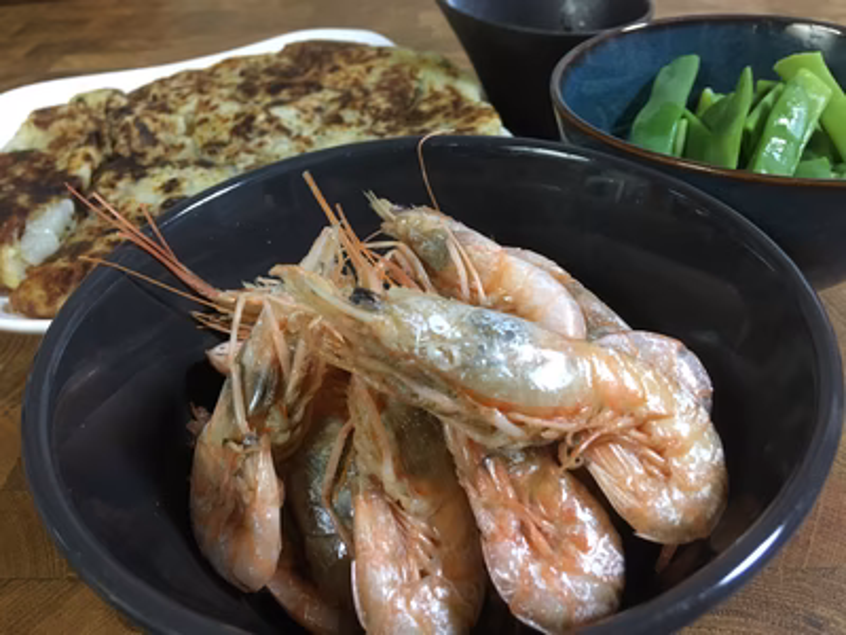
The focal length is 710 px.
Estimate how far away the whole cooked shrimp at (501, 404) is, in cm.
16.1
